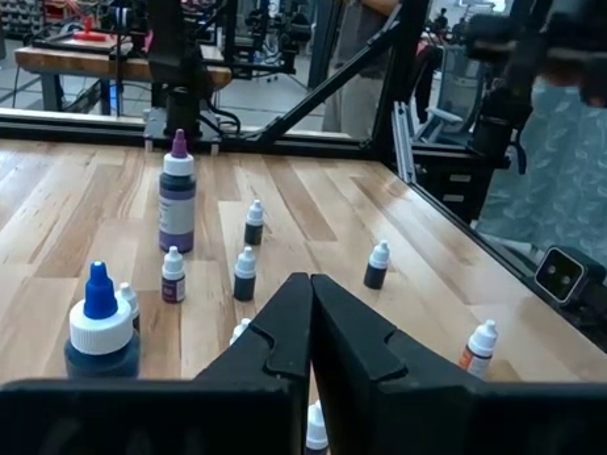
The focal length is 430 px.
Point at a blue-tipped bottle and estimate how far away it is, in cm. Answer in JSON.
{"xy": [103, 345], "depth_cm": 19.1}
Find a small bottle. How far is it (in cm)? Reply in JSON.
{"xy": [172, 264], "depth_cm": 34.7}
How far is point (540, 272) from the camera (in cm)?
43.4
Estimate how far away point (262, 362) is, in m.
0.062
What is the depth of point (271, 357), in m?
0.064
